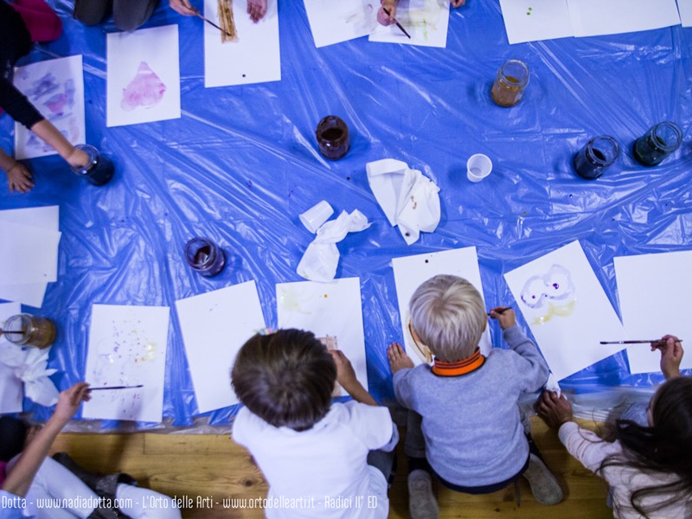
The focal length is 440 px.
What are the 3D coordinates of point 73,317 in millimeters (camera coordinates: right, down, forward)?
(-768, 164, 1215)

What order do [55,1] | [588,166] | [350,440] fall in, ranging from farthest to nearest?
[55,1], [588,166], [350,440]

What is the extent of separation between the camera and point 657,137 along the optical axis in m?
1.15

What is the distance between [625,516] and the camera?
925mm

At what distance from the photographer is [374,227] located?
3.95 feet

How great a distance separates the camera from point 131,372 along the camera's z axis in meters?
1.17

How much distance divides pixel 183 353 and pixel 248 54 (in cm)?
89

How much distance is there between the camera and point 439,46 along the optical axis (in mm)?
1288

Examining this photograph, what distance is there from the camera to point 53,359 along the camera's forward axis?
120 cm

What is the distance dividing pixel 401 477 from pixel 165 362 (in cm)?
70

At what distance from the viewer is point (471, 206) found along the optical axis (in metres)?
1.20

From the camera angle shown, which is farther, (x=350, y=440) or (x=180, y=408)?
(x=180, y=408)

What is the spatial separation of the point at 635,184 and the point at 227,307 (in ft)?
3.79

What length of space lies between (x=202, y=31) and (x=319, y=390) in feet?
3.79

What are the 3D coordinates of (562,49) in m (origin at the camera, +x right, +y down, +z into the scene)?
(0.62, -0.60, 1.27)

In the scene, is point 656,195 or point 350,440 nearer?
point 350,440

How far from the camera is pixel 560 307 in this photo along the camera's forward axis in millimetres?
1146

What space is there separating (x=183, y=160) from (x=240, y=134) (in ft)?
0.60

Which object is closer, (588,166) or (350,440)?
(350,440)

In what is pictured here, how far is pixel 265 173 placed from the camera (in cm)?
125

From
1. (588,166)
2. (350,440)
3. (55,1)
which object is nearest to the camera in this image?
(350,440)

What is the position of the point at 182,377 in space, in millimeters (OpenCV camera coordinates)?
(-441, 317, 1166)

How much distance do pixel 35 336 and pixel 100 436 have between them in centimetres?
32
